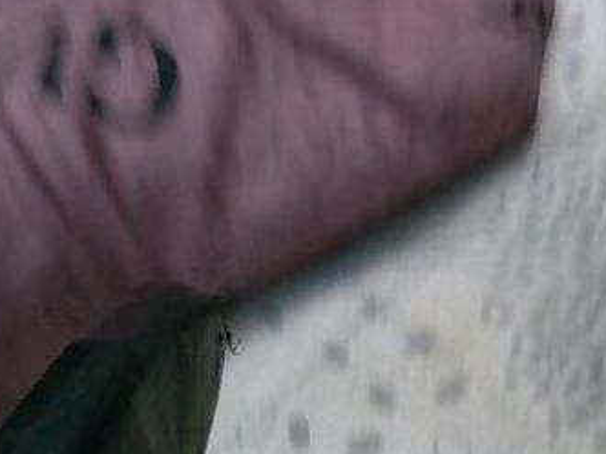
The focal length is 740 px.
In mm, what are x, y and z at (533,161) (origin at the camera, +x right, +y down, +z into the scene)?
(67, -19, 211)

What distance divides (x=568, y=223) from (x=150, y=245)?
0.108 m

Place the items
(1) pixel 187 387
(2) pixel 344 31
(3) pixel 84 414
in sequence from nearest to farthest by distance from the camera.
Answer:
(3) pixel 84 414 < (1) pixel 187 387 < (2) pixel 344 31

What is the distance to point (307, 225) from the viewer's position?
186 millimetres

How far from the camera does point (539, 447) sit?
0.159 m

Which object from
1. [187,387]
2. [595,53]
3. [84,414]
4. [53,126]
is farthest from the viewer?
[595,53]

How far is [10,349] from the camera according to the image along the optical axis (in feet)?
0.550

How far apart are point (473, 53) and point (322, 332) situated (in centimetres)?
8.6

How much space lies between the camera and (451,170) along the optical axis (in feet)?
0.656

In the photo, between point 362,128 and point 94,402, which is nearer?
point 94,402

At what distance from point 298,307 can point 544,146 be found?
0.285 ft

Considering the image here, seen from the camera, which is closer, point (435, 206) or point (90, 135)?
point (90, 135)

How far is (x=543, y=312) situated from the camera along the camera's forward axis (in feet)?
0.591

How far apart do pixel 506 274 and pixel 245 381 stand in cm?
7.2

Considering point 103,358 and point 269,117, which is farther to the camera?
point 269,117

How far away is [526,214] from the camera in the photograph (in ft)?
0.656

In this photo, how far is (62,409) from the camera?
0.069 meters

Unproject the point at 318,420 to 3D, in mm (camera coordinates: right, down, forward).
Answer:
(4, 46, 177)

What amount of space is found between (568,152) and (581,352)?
67 mm

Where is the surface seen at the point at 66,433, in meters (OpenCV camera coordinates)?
(-0.020, 0.018, 0.066)

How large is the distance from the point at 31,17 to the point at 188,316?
0.121 metres

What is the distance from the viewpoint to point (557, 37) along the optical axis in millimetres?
242

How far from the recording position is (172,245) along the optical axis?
0.176 metres
